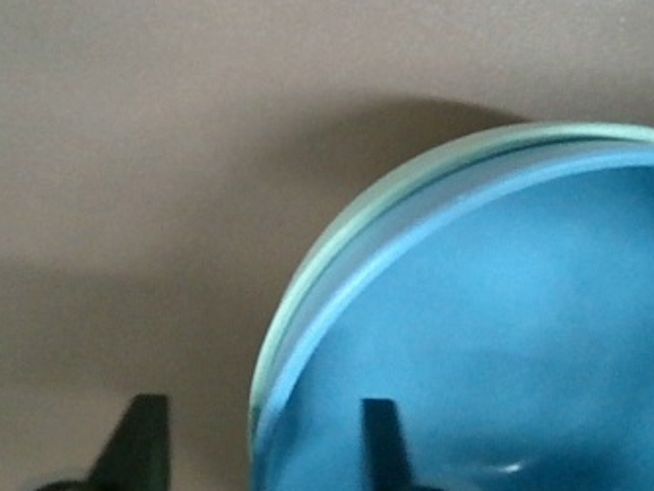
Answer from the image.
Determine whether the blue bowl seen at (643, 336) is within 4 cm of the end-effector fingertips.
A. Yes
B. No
B. No
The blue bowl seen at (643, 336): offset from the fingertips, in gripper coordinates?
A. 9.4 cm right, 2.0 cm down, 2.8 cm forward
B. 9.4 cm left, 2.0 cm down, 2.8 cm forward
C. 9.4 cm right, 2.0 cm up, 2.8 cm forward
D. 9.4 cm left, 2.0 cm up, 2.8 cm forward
C. 9.4 cm right, 2.0 cm up, 2.8 cm forward
